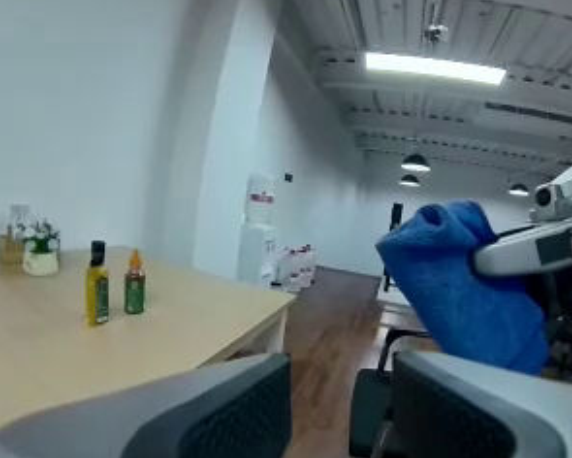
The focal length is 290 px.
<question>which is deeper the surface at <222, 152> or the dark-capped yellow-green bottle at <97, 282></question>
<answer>the surface at <222, 152></answer>
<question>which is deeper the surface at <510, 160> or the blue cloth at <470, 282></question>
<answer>the surface at <510, 160></answer>
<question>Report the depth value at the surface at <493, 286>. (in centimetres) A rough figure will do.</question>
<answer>The depth is 17 centimetres.</answer>
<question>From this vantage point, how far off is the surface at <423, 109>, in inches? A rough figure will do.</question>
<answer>Roughly 165 inches.</answer>
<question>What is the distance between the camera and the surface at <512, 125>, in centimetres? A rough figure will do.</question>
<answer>Looks like 321 centimetres.</answer>
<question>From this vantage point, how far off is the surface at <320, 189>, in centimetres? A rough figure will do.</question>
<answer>Maybe 442 centimetres.</answer>
